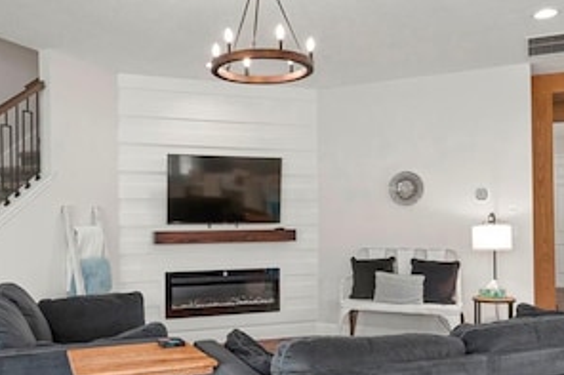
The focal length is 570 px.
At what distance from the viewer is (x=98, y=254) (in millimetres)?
5146

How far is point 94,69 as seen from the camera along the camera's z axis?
5.56m

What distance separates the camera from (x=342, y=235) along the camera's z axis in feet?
21.1

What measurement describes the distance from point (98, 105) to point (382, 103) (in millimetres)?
2978

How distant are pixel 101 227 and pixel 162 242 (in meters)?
0.70

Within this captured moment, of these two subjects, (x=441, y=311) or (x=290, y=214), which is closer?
(x=441, y=311)

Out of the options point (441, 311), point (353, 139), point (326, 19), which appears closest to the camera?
point (326, 19)

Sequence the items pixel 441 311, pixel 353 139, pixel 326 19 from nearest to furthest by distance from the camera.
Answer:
pixel 326 19 < pixel 441 311 < pixel 353 139

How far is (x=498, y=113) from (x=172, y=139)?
332 centimetres

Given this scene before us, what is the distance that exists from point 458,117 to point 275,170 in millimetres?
1976

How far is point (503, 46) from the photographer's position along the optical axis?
512 cm

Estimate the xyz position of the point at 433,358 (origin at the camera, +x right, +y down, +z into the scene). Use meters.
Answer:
(0.51, 0.58, 1.91)

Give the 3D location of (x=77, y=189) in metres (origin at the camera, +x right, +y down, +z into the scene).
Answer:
(-1.92, 0.03, 5.28)

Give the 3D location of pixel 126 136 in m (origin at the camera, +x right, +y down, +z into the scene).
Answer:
(-1.59, -0.51, 5.79)

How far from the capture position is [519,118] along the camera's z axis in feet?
18.8

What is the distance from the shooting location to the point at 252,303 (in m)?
6.20

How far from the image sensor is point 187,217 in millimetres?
5857

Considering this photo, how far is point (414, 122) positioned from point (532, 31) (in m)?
1.67

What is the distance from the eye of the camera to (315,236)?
21.5 feet

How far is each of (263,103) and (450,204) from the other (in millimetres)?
2275

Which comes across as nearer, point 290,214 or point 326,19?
point 326,19

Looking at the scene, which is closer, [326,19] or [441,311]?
[326,19]

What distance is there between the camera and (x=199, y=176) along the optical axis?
19.4ft
